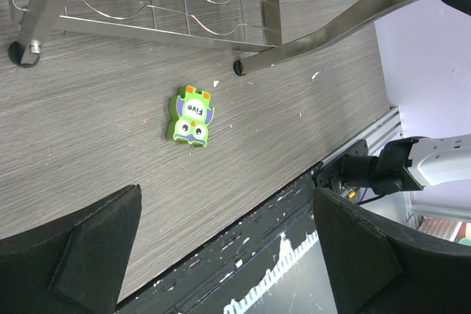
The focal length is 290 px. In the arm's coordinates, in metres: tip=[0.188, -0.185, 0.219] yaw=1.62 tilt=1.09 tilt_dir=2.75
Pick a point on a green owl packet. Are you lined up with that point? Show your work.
Green owl packet: at (190, 110)
Spot straight below the gripper: (106, 179)
Error right in the image ≈ 0.089 m
Error up in the image ≈ 0.083 m
Image right, in the arm's axes = (cos(yaw), sin(yaw)) = (cos(1.62), sin(1.62)) = (-0.049, 0.999)
Image up, in the arm's axes = (-sin(yaw), cos(yaw)) = (-0.999, -0.049)
Move = error right × image right + error up × image up = 0.089 × (-0.049, 0.999) + 0.083 × (-0.999, -0.049) = (-0.087, 0.085) m
Target = tip + move = (0.188, -0.185) + (-0.087, 0.085) = (0.101, -0.100) m
Distance to move = √((-0.087)² + 0.085²) = 0.122 m
Lined up (within 0.02 m)? 0.122 ≥ 0.02, so no
